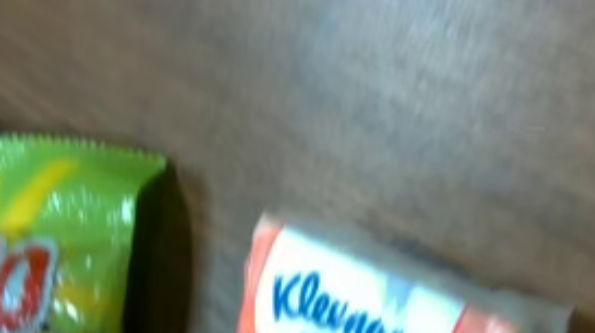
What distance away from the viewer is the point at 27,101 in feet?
0.701

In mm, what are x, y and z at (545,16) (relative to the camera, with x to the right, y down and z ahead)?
(45, -27, 128)

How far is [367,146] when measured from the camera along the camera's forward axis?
14.8 centimetres

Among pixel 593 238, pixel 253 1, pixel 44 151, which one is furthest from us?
pixel 44 151

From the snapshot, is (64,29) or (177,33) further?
(64,29)

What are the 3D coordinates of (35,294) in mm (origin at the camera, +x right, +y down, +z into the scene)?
(-63, 31, 172)

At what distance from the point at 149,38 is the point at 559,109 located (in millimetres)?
106

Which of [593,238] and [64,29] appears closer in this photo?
[593,238]

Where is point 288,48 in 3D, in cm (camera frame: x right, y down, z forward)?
(-0.2, -2.6, 16.0)

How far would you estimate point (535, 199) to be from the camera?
0.127 meters

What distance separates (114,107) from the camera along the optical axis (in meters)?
0.192

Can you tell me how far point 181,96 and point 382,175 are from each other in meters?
0.059

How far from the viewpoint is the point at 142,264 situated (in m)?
0.183

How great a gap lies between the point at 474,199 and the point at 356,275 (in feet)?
0.109

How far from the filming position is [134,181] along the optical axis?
0.568 feet

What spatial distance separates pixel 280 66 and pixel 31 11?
93 mm

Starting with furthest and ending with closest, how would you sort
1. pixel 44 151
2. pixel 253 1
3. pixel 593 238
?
pixel 44 151 > pixel 253 1 > pixel 593 238

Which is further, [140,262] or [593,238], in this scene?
[140,262]

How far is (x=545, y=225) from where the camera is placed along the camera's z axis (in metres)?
0.126

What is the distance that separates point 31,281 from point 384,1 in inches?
4.22

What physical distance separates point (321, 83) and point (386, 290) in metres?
0.059

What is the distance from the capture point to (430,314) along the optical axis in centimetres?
10.6

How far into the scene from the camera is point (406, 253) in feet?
0.462
